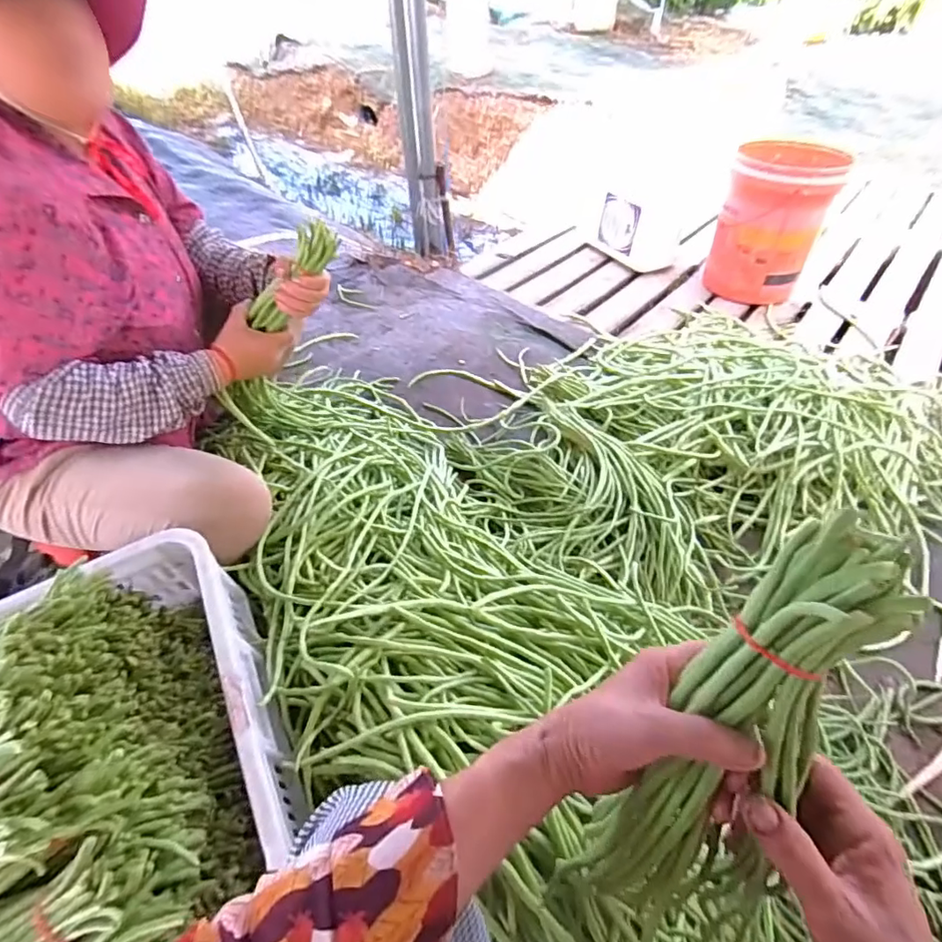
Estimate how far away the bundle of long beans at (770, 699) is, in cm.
27.8
